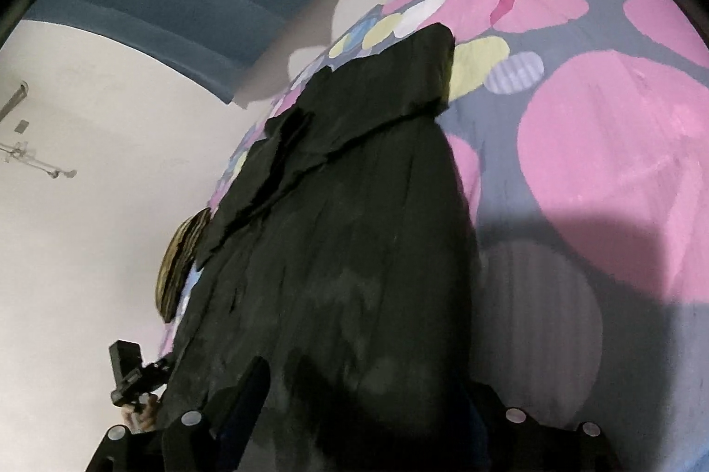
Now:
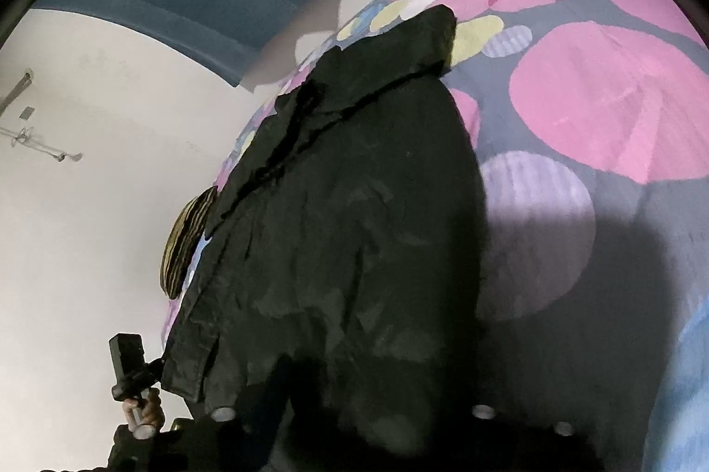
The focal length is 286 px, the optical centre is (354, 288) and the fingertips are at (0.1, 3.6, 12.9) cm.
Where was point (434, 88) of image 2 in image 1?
[428, 136]
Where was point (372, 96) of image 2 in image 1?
[359, 139]
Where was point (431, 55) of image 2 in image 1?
[425, 92]
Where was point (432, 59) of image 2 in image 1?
[427, 97]
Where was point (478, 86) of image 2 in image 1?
[480, 134]
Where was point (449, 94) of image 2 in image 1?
[447, 143]
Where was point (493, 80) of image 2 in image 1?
[498, 128]
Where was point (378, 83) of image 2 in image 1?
[366, 124]
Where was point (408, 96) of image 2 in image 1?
[398, 144]
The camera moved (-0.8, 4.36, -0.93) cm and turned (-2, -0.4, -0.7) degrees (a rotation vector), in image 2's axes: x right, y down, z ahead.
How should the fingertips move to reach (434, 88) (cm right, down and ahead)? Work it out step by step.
Match in image 1: (428, 136)
Lens distortion: too large to triangulate
Depth ≈ 16.0 cm
Right of the camera ≈ 5.7 cm
Down from the camera ≈ -14.2 cm
Offset = (right, down, depth) − fingertips = (5.7, -14.2, 16.0) − (0.1, 3.6, 12.9) = (5.6, -17.8, 3.1) cm
Would the fingertips close on that exact spot? no
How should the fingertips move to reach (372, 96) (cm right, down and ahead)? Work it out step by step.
Match in image 1: (359, 139)
Lens distortion: too large to triangulate
Depth ≈ 20.3 cm
Right of the camera ≈ 1.6 cm
Down from the camera ≈ -16.4 cm
Offset = (right, down, depth) − fingertips = (1.6, -16.4, 20.3) − (0.1, 3.6, 12.9) = (1.5, -20.0, 7.4) cm
Would the fingertips close on that exact spot? no
